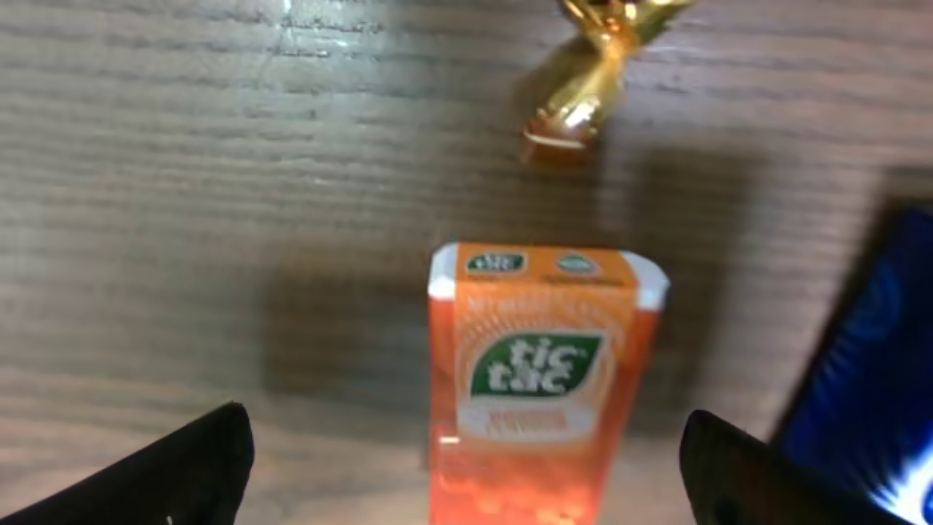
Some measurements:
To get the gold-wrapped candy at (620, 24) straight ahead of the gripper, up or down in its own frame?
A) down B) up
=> B)
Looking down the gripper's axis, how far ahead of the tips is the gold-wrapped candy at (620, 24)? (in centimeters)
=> 1.1 cm
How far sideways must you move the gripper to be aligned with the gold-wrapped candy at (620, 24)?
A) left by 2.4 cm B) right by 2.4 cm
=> B)
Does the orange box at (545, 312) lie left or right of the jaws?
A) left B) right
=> B)
